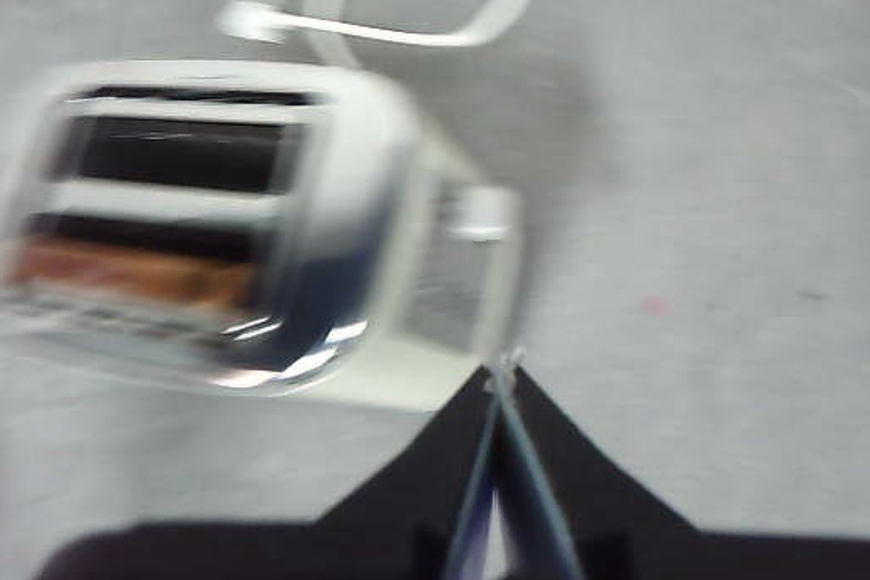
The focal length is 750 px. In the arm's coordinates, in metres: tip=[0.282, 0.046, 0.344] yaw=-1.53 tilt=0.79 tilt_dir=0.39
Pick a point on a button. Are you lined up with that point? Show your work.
Button: at (483, 212)
Where the gripper would land if it went straight down: (701, 476)
Gap right in the image ≈ -0.078 m
Gap up in the image ≈ 0.115 m
Image right, in the arm's axes = (cos(yaw), sin(yaw)) = (cos(-1.53), sin(-1.53)) = (0.041, -0.999)
Image up, in the arm's axes = (-sin(yaw), cos(yaw)) = (0.999, 0.041)
Move = gap right × image right + gap up × image up = -0.078 × (0.041, -0.999) + 0.115 × (0.999, 0.041) = (0.112, 0.083) m
New position = tip + move = (0.282, 0.046) + (0.112, 0.083) = (0.394, 0.129) m
Length of the move = √(0.112² + 0.083²) = 0.139 m
Lined up (within 0.02 m)? 0.139 ≥ 0.02, so no
